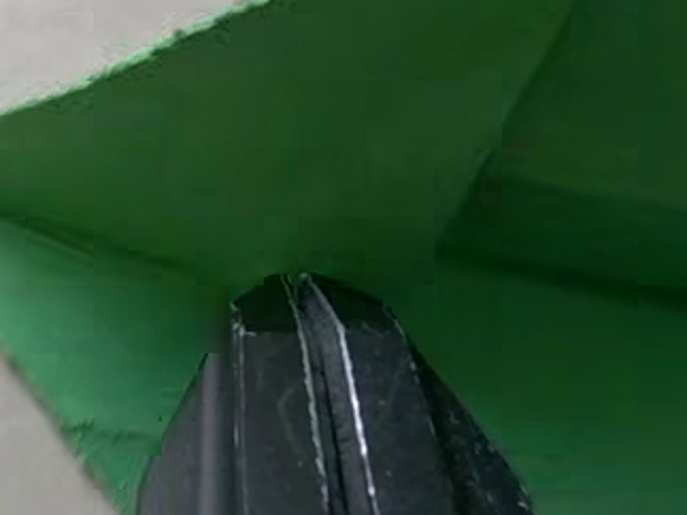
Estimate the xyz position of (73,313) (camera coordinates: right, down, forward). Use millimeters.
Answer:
(-31, 7, 95)

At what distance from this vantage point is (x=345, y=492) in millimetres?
62

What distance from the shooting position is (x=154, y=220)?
9.5 cm

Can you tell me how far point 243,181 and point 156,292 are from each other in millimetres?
18

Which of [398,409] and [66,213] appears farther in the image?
[66,213]

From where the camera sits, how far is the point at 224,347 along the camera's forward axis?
0.247ft

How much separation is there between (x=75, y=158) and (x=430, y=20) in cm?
4.5

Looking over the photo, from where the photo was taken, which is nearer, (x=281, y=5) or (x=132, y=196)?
(x=281, y=5)

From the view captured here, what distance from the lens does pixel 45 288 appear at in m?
0.097

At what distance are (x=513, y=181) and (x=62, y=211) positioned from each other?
0.052m

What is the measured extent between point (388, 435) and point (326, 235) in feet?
0.111

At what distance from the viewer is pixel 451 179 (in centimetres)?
9.1

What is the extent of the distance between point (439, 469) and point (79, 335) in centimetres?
4.8

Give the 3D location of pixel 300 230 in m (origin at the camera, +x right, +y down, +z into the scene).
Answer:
(-0.005, -0.003, 0.094)

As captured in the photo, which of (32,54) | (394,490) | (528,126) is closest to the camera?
(394,490)

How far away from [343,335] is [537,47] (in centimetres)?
3.0

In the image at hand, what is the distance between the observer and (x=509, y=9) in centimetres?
7.1

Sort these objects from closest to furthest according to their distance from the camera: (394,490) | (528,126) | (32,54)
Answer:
(394,490), (528,126), (32,54)

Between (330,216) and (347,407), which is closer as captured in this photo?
(347,407)

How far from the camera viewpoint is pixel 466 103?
0.266 ft

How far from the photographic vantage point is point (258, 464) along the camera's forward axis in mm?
61

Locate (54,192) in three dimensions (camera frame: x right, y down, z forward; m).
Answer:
(-0.035, -0.008, 0.097)

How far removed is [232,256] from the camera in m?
0.096
